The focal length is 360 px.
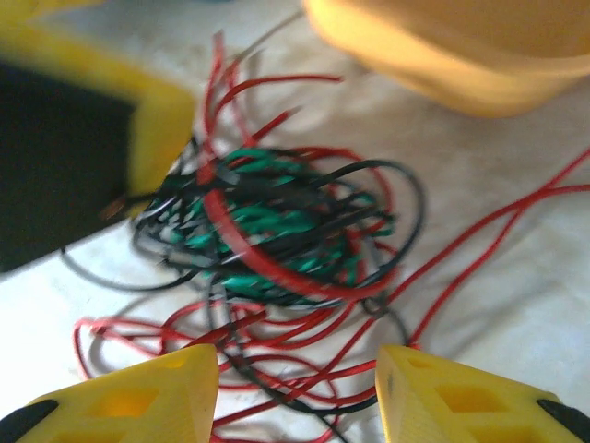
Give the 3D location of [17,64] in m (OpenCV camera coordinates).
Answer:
(-0.048, -0.028, 0.063)

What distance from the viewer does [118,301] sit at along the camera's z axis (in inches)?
7.88

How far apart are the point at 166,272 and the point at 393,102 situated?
153 millimetres

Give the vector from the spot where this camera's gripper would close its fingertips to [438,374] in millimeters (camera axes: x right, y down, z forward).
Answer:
(28, -5, -20)

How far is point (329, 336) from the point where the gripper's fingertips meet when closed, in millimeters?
91

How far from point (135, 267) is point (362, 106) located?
0.153 metres

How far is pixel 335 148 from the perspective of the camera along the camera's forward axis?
194mm

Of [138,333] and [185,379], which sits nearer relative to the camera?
[185,379]

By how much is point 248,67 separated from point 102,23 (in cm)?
10.5

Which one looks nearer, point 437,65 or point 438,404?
point 438,404

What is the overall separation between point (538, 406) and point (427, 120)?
0.512 ft

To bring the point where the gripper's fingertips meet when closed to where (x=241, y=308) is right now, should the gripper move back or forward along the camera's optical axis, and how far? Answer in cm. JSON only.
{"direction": "forward", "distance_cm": 8.6}

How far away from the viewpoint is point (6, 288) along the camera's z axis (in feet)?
0.695

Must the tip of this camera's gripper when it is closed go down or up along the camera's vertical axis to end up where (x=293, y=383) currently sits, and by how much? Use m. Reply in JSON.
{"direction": "down", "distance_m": 0.043}

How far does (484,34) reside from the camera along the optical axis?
188 mm

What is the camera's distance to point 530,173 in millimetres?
178

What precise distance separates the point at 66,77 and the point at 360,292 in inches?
4.08

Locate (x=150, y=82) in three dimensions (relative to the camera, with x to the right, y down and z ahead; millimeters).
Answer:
(-36, -36, 91)

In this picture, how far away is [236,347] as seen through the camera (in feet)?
0.598

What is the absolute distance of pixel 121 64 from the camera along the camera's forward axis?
0.287ft

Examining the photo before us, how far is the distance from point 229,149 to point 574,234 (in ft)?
0.589

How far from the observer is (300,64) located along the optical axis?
8.05 inches

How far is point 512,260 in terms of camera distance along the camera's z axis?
6.82 inches

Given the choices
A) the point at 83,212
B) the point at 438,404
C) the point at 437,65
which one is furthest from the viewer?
the point at 437,65

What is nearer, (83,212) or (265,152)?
(83,212)

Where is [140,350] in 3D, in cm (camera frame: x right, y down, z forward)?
(-8.3, 6.7, 19.4)

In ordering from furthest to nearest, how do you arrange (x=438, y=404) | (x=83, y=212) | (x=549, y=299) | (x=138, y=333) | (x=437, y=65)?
(x=138, y=333) > (x=549, y=299) > (x=437, y=65) > (x=83, y=212) > (x=438, y=404)
